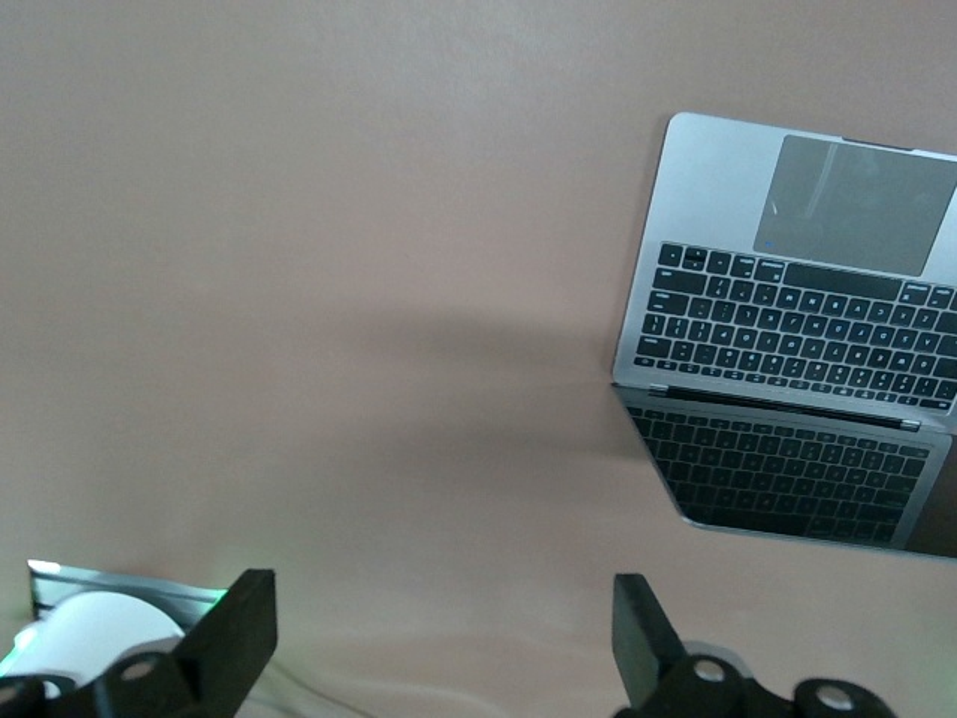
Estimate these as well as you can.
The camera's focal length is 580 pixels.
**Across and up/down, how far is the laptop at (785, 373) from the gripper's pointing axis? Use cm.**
It's 25.8 cm right and 2.9 cm up.

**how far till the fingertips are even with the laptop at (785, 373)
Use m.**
Around 0.314 m forward.

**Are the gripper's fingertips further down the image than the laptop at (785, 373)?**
Yes.

